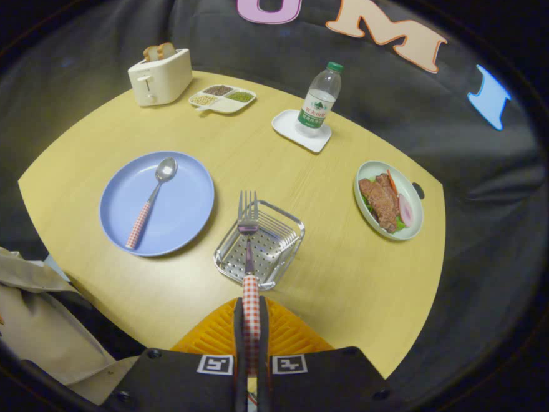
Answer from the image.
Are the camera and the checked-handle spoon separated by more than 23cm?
yep
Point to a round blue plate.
(x=181, y=218)
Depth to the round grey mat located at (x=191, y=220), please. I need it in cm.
I don't see the round grey mat anywhere in the frame.
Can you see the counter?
yep
